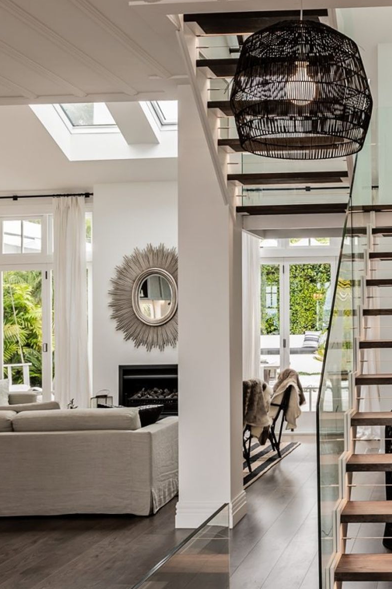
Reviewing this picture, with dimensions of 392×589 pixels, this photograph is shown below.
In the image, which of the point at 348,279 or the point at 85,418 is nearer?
the point at 348,279

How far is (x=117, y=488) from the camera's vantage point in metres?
6.54

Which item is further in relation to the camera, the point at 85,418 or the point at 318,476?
the point at 85,418

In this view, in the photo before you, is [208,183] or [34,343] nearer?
[208,183]

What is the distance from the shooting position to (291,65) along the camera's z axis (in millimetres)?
3953

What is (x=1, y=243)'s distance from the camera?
41.5ft

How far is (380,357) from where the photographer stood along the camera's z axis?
924 cm

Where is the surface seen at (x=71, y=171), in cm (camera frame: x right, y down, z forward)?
(-169, -166, 1176)

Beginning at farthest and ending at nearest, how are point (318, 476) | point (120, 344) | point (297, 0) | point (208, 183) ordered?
point (120, 344)
point (208, 183)
point (297, 0)
point (318, 476)

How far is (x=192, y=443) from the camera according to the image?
633 cm

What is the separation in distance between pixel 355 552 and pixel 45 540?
2.14 metres

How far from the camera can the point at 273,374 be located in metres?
12.4

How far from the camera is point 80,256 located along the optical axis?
39.6 ft

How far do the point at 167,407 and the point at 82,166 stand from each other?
11.2ft

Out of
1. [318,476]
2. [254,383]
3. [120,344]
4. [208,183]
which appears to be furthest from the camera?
[120,344]

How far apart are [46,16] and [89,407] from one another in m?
7.40

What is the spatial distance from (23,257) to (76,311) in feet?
4.15

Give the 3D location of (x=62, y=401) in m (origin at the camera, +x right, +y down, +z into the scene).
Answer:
(-1.86, 1.50, 11.90)

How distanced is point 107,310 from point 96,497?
5.41 metres

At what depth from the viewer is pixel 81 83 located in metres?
6.16

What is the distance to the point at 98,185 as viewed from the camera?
1197cm

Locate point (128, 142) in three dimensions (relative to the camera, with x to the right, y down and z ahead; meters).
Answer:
(-0.87, -1.97, 11.25)

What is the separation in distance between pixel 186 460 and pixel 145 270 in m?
5.57
